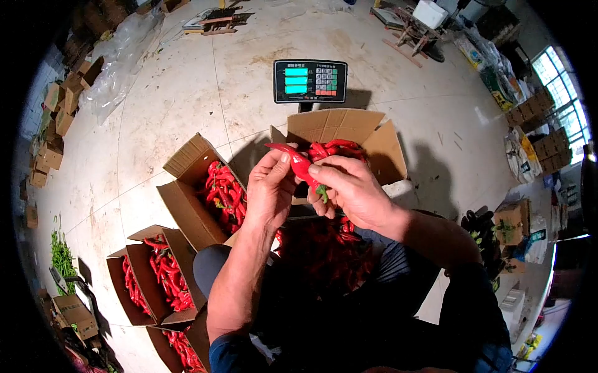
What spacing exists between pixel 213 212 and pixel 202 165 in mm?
193

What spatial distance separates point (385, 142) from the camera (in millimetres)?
523

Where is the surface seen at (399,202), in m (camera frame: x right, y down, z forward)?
(0.465, 0.067, 0.855)

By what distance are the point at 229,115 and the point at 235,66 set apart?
13.89 inches

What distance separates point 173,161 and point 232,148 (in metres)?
0.339

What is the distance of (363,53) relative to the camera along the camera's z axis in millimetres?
973

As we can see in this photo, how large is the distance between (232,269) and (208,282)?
0.375ft

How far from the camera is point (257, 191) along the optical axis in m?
0.275

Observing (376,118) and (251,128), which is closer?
(376,118)

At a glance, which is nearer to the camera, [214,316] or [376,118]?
[214,316]

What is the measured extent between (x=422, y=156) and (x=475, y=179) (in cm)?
53.0

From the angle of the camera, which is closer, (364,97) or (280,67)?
(280,67)

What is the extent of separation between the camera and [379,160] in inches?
22.81

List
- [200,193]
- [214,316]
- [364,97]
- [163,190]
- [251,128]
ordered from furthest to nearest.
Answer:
[364,97] > [251,128] > [200,193] > [163,190] > [214,316]

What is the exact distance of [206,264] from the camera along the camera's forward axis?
335 millimetres

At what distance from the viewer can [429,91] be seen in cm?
96.9

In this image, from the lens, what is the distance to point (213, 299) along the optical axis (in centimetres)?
26.2

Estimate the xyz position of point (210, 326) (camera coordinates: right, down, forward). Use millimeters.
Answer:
(-169, 247, 244)

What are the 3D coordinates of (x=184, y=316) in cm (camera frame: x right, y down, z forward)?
(-38.8, 41.4, 41.7)

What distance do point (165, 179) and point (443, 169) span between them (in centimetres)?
146.8

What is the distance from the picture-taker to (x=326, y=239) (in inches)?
26.93

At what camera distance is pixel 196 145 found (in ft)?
1.758

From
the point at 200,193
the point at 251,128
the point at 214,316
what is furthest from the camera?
the point at 251,128
